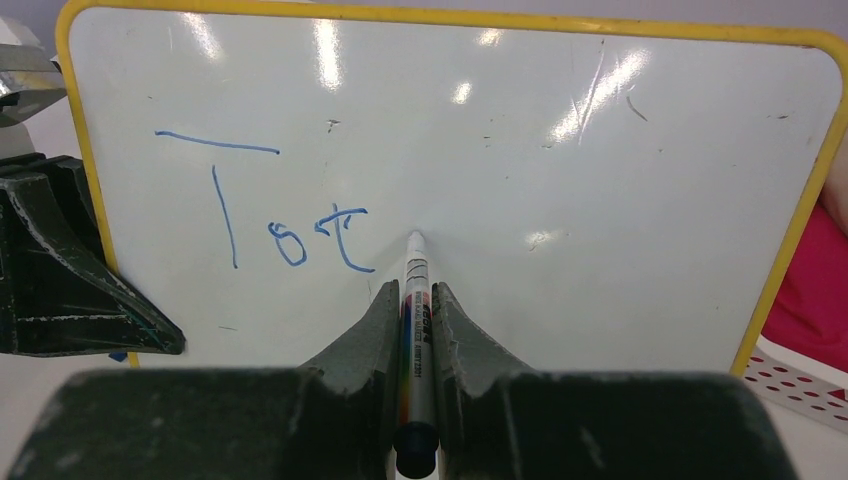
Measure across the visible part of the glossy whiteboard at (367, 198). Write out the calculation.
Real size ≈ 33.8 cm
Opposite edges: (99, 185), (789, 220)
Size in pixels = √((789 - 99)² + (220 - 185)²) = 691 px
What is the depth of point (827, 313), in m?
0.294
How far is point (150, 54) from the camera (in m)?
0.201
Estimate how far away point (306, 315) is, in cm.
24.2
